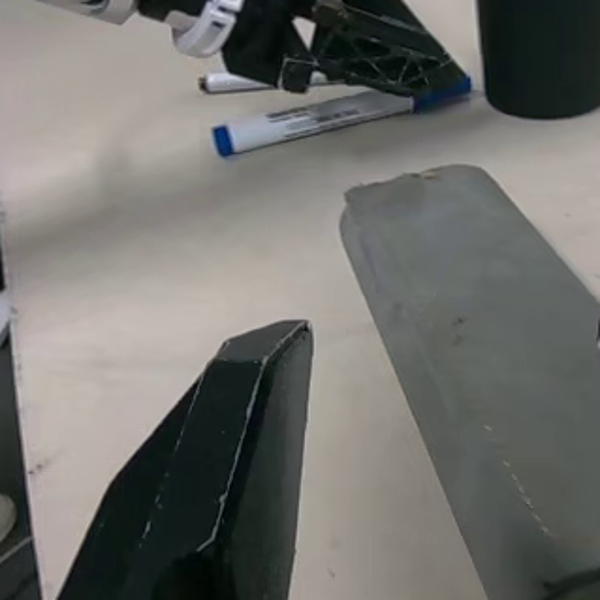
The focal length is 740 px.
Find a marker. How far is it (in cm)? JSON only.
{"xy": [315, 119], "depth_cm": 35.1}
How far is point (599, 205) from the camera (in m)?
0.28
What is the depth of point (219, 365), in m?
0.08
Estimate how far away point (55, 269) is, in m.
0.29
